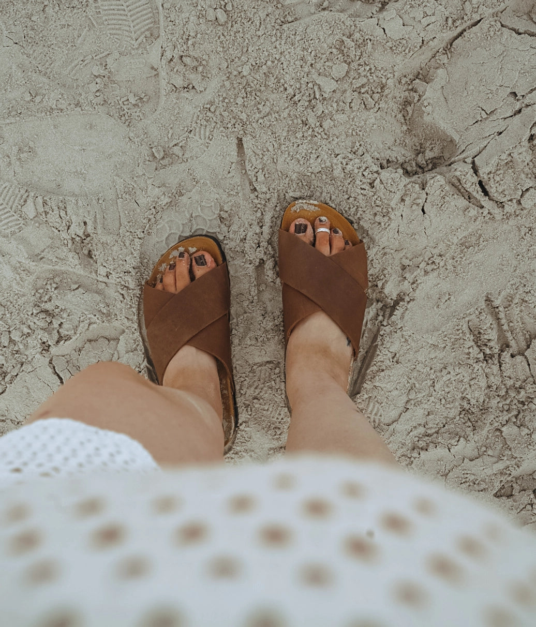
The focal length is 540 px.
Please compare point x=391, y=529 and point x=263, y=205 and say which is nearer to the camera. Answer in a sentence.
Point x=391, y=529 is closer.

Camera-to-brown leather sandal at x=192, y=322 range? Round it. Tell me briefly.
Somewhere near 62 centimetres.

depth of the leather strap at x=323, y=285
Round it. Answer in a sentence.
That's 62 centimetres.

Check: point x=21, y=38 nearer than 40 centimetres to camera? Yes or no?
No.

